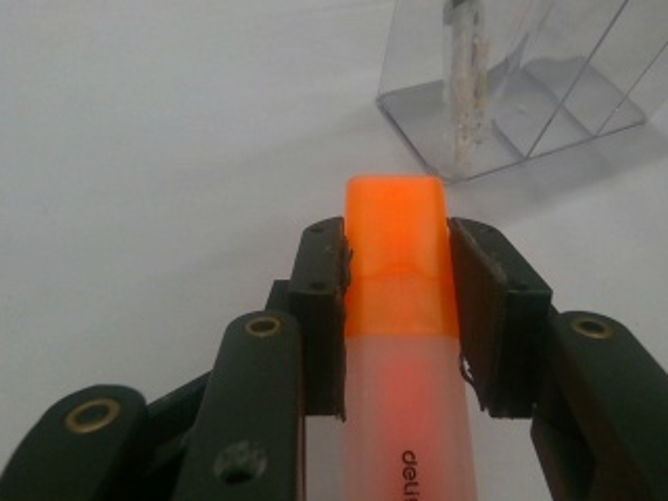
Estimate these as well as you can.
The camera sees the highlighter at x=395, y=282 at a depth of 8.4 cm.
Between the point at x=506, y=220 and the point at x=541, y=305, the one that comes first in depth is the point at x=541, y=305.
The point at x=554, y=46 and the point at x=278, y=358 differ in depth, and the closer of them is the point at x=278, y=358.
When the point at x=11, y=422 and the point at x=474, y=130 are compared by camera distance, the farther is the point at x=474, y=130.
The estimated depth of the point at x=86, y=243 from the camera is 15.1 cm.
